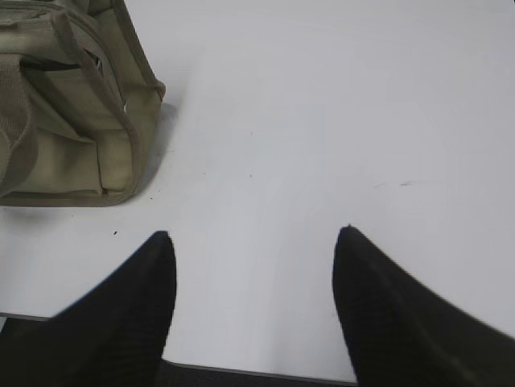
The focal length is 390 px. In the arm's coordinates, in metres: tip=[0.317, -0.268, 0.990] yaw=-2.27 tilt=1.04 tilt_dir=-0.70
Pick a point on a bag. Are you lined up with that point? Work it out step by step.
Bag: pixel (69, 113)
Spot straight below the gripper: (251, 382)
Error right in the picture: about -0.162 m
Error up in the picture: about 0.207 m
Picture right, in the arm's axes = (cos(yaw), sin(yaw)) = (cos(-2.27), sin(-2.27)) = (-0.644, -0.765)
Picture up, in the arm's axes = (-sin(yaw), cos(yaw)) = (0.765, -0.644)
Move = error right * picture right + error up * picture up = -0.162 * (-0.644, -0.765) + 0.207 * (0.765, -0.644) = (0.263, -0.009) m
New position = tip + move = (0.317, -0.268) + (0.263, -0.009) = (0.580, -0.277) m
Length of the move = sqrt(0.263^2 + (-0.009)^2) = 0.263 m
Lined up (within 0.02 m)? 0.263 >= 0.02, so no
